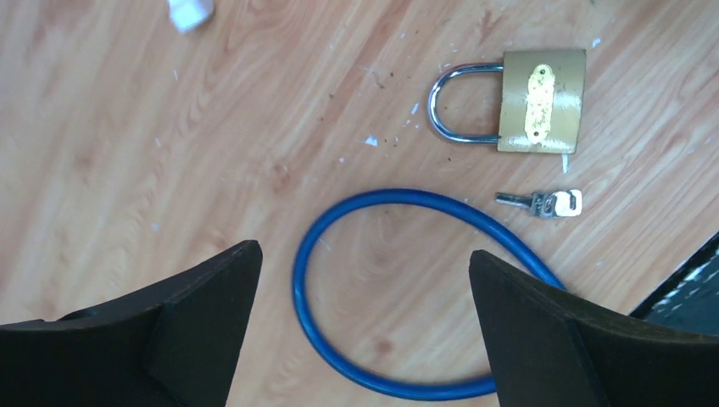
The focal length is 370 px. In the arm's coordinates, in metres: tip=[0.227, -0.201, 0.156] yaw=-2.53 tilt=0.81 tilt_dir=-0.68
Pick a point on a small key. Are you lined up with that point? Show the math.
Small key: pixel (558, 203)
Where the gripper would land if lowered vertically: (418, 212)
Error right in the picture ≈ 0.098 m
Error up in the picture ≈ 0.011 m
Picture right, in the arm's axes = (cos(yaw), sin(yaw)) = (cos(-2.53), sin(-2.53)) = (-0.819, -0.574)
Picture up, in the arm's axes = (-sin(yaw), cos(yaw)) = (0.574, -0.819)
Move = error right × picture right + error up × picture up = 0.098 × (-0.819, -0.574) + 0.011 × (0.574, -0.819) = (-0.074, -0.065) m
Goal = tip + move = (0.227, -0.201) + (-0.074, -0.065) = (0.153, -0.266) m
Length of the move = √((-0.074)² + (-0.065)²) = 0.098 m
Lined up (within 0.02 m)? 0.098 ≥ 0.02, so no
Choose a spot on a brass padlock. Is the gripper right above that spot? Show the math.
Brass padlock: pixel (543, 74)
Where the gripper would land if lowered vertically: (418, 212)
Error right in the picture ≈ 0.081 m
Error up in the picture ≈ 0.096 m
Picture right, in the arm's axes = (cos(yaw), sin(yaw)) = (cos(-2.53), sin(-2.53)) = (-0.819, -0.574)
Picture up, in the arm's axes = (-sin(yaw), cos(yaw)) = (0.574, -0.819)
Move = error right × picture right + error up × picture up = 0.081 × (-0.819, -0.574) + 0.096 × (0.574, -0.819) = (-0.011, -0.125) m
Goal = tip + move = (0.227, -0.201) + (-0.011, -0.125) = (0.216, -0.326) m
Length of the move = √((-0.011)² + (-0.125)²) = 0.125 m
Lined up (within 0.02 m)? 0.125 ≥ 0.02, so no
